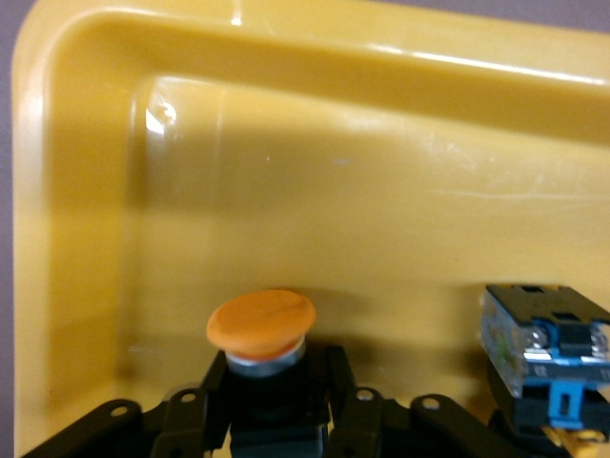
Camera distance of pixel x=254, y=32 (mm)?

Approx. 106 mm

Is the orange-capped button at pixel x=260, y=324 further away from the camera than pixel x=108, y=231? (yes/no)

No

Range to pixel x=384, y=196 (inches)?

Approx. 5.4 in

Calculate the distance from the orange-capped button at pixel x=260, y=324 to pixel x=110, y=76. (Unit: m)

Approx. 0.103 m

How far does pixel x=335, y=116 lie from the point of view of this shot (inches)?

Approx. 5.3 in

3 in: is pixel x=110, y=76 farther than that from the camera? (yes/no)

Yes

